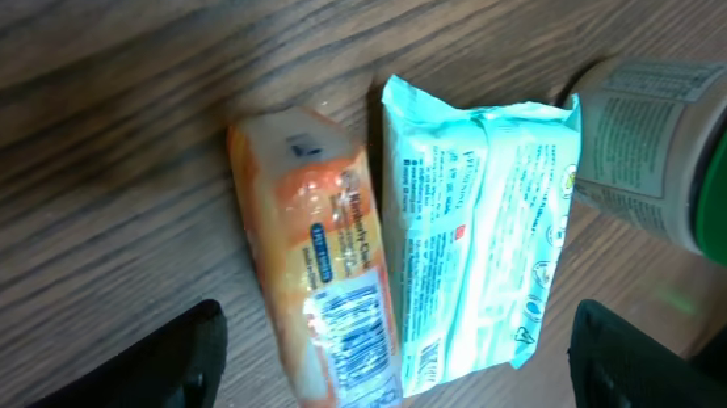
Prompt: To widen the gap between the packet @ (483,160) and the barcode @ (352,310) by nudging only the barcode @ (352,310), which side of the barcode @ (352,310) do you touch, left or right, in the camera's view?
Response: Right.

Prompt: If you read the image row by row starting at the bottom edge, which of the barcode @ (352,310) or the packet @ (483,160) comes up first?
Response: The barcode.

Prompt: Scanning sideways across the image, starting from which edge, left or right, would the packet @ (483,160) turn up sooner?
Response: Right.

